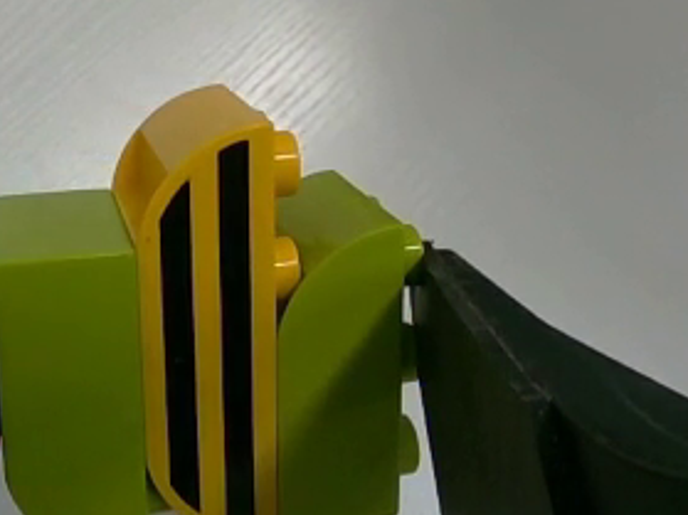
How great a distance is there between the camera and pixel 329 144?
0.36m

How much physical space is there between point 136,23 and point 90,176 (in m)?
0.06

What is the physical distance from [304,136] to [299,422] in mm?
225

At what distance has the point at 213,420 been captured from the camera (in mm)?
135

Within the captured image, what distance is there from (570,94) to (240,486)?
0.29 m

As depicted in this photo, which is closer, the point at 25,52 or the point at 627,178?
the point at 25,52

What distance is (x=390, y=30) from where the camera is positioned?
0.37 m

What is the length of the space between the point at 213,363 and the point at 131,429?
1.4 centimetres

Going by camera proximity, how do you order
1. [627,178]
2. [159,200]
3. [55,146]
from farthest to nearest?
[627,178] → [55,146] → [159,200]

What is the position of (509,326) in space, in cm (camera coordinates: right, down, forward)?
(1.8, 0.7, 11.1)

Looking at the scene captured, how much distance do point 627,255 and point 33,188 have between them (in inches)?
9.00

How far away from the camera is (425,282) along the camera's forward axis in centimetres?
13.7

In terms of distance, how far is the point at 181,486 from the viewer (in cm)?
13.8

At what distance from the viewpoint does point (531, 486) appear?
91mm

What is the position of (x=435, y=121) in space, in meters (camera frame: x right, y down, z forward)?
(0.035, -0.052, 0.372)

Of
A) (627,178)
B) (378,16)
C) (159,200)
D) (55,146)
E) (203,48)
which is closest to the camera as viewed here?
(159,200)

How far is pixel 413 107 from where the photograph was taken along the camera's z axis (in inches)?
14.54

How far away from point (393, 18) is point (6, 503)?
222mm

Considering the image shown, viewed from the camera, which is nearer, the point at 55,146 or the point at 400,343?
the point at 400,343

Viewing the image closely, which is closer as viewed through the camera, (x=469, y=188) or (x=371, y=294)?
(x=371, y=294)

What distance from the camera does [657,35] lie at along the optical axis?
0.41 meters

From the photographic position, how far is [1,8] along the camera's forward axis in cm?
32.1

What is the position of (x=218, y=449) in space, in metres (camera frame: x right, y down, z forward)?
(-0.018, 0.026, 0.137)
